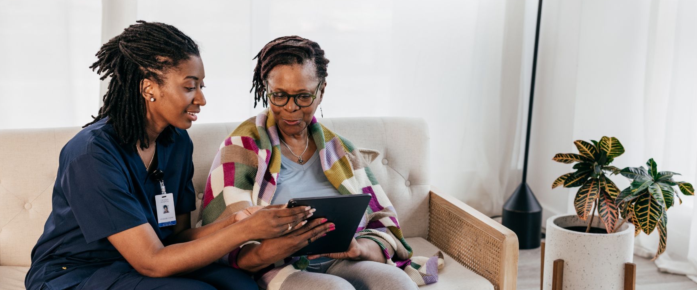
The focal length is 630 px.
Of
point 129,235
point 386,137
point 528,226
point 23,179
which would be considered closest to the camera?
point 129,235

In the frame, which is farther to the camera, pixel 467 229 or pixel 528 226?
pixel 528 226

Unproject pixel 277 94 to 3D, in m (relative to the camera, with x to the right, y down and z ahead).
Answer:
(-0.21, -0.15, 1.83)

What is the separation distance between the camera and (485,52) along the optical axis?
3306mm

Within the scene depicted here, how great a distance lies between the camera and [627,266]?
214 centimetres

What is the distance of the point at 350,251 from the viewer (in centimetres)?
170

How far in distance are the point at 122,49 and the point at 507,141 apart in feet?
7.81

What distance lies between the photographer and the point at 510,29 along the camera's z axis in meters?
3.27

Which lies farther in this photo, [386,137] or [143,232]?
[386,137]

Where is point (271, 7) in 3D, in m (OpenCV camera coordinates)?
(-0.35, -0.63, 2.91)

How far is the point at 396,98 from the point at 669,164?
1.30 meters

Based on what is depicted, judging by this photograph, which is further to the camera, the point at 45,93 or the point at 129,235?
the point at 45,93

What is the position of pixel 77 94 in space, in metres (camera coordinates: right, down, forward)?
(-1.17, -0.22, 2.75)

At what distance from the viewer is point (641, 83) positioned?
297cm

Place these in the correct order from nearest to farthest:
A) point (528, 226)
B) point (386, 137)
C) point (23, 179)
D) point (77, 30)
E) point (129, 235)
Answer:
point (129, 235)
point (23, 179)
point (386, 137)
point (77, 30)
point (528, 226)

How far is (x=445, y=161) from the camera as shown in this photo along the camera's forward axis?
11.2 ft

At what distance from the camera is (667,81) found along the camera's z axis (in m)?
2.83

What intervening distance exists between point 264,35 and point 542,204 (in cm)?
179

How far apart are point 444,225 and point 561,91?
1.52 meters

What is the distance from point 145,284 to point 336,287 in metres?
0.44

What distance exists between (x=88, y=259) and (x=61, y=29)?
4.87ft

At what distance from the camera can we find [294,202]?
54.2 inches

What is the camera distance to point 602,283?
2171 mm
